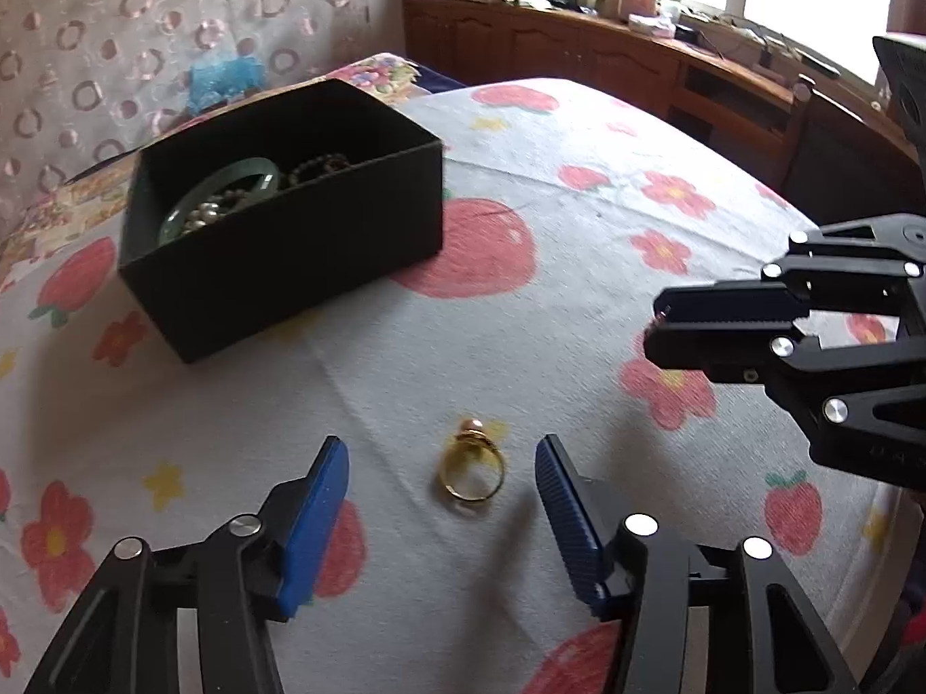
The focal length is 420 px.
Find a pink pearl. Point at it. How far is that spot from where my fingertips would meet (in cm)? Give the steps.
Where the fingertips would meet: at (441, 448), depth ≈ 13.1 cm
Pink pearl: at (474, 470), depth ≈ 12.7 cm
Forward = object depth − fingertip depth = 12.7 − 13.1 = -0.4 cm
Right of the fingertips ≈ 1.0 cm
Down from the fingertips ≈ 0.7 cm
Total distance = √(forward² + right² + down²) = √((-0.4)² + 1.0² + 0.7²) = 1.3 cm
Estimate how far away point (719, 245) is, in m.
0.20
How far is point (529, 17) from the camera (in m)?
1.20
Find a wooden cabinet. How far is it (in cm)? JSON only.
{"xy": [579, 48], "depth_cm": 112.3}
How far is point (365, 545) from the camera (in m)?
0.11
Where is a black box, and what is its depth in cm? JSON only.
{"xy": [280, 265], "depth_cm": 14.5}
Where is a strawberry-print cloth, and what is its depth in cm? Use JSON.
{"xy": [579, 258], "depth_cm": 18.9}
